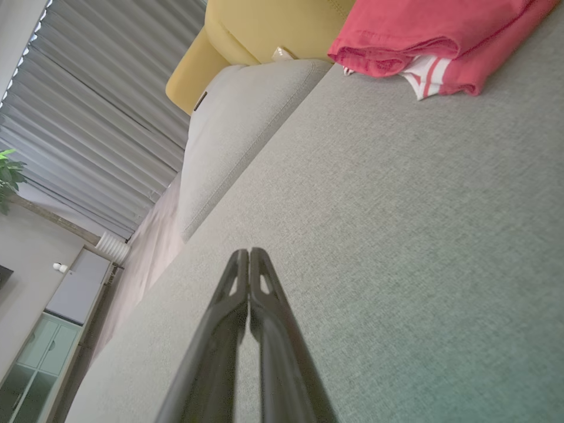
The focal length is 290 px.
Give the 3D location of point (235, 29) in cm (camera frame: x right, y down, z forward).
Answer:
(-20.9, -80.1, 130.9)

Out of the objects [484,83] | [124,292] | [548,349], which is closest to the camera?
[548,349]

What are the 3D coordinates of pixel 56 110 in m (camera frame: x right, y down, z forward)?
(-2.704, -1.236, 3.222)

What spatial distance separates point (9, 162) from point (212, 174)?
3.355m

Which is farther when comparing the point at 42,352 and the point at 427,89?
the point at 42,352

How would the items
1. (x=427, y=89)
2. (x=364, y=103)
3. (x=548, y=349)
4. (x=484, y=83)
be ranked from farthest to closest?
(x=364, y=103), (x=427, y=89), (x=484, y=83), (x=548, y=349)

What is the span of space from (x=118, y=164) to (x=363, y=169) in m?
4.119

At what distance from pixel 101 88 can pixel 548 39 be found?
13.371 ft

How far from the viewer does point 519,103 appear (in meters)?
0.168

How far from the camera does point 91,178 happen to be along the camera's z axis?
3.622m

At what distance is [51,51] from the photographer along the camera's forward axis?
3006mm

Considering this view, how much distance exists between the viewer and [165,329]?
315mm

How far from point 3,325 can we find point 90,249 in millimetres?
1038

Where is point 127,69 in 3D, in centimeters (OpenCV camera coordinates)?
(-179.1, -166.5, 326.5)

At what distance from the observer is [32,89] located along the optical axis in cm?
307.9

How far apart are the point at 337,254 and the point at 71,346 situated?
8.482 feet

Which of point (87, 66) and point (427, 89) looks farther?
point (87, 66)

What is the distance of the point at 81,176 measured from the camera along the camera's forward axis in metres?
3.577

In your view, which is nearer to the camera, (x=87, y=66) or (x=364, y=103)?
(x=364, y=103)

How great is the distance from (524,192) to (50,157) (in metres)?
4.520

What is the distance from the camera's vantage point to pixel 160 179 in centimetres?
385.9

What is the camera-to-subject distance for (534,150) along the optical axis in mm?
150

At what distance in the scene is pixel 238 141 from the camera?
691 mm
